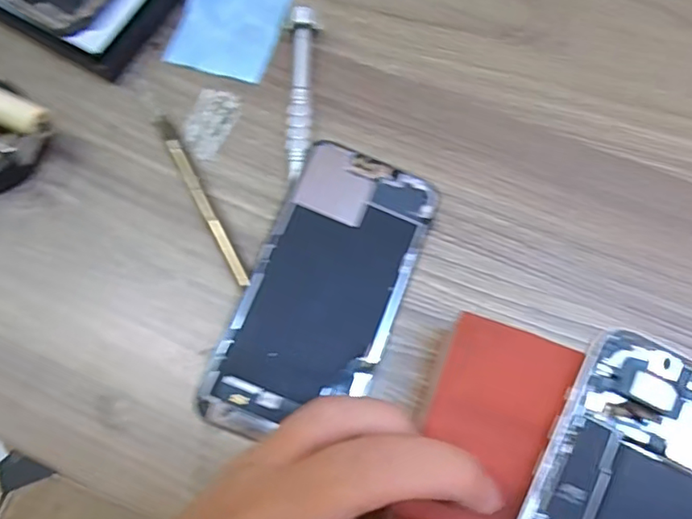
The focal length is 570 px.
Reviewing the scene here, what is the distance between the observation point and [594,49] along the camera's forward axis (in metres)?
0.310

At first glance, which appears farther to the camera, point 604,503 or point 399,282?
point 399,282

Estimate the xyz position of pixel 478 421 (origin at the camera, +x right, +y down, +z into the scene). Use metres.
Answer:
(0.050, 0.062, 0.218)

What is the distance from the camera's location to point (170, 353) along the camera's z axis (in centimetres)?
26.3

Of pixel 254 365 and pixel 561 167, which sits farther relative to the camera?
pixel 561 167

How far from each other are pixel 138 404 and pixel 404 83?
0.207 metres

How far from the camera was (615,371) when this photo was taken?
0.699 ft

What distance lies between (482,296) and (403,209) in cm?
5.6

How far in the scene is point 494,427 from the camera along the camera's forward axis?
21.7 cm

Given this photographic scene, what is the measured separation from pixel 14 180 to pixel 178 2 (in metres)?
0.128

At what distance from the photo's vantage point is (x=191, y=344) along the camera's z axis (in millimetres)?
265

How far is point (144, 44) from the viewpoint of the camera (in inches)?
12.24

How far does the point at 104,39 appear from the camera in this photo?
0.955 feet

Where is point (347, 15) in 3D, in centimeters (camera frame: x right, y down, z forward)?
(0.1, -13.3, 31.3)

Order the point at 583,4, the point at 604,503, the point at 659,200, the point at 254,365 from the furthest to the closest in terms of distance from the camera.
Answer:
the point at 583,4 > the point at 659,200 > the point at 254,365 > the point at 604,503

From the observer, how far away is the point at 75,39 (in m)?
0.293

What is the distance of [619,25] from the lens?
12.34 inches

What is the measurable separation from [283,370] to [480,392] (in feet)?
0.283

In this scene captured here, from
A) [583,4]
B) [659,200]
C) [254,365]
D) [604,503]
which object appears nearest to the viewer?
[604,503]

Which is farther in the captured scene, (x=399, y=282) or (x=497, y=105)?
(x=497, y=105)

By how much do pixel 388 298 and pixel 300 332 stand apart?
4.4cm

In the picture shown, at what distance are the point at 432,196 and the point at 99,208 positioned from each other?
0.165m

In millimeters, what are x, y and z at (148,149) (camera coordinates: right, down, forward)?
(-101, -56, 294)
